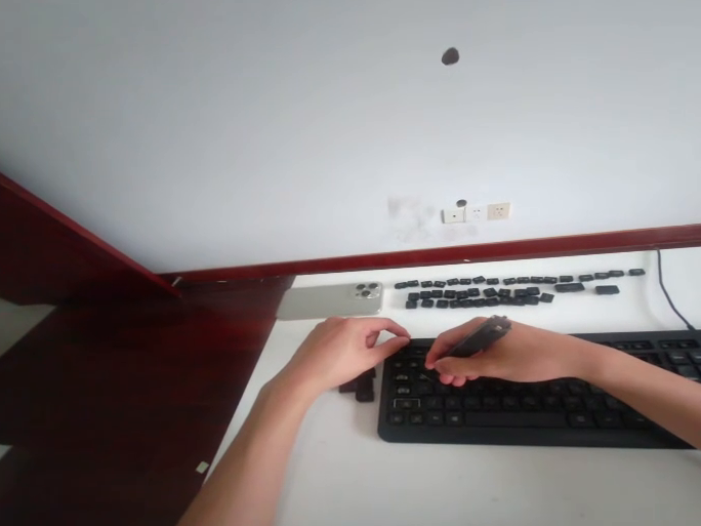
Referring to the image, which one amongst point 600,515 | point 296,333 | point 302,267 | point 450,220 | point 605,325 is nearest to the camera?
point 600,515

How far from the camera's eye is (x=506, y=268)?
440mm

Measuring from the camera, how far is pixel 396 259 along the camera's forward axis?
61.18 inches

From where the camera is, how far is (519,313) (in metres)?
0.370

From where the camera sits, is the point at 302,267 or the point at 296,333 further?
the point at 302,267

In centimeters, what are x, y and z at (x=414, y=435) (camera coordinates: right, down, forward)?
(6.2, 22.7, 28.4)

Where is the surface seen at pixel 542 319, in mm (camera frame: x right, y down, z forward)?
(235, 89, 349)

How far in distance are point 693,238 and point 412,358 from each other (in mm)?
1566

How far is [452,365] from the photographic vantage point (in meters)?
0.261

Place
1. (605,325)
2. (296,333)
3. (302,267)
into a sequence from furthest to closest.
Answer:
1. (302,267)
2. (296,333)
3. (605,325)

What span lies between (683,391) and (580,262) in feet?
0.977

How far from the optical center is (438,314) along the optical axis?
1.343ft

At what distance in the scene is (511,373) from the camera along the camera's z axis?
22.3 centimetres

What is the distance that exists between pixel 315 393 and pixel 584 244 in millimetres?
1486

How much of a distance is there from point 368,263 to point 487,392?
4.368 feet

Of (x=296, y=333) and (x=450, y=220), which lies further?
(x=450, y=220)

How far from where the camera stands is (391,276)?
1.626 feet

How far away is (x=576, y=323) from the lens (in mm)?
330

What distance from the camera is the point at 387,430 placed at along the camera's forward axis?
29.6 cm

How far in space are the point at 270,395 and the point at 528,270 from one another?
38.9 centimetres

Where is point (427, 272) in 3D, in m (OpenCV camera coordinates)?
(0.120, 0.019, 0.481)

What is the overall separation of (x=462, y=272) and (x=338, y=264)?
3.882ft

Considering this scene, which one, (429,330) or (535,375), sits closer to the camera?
(535,375)
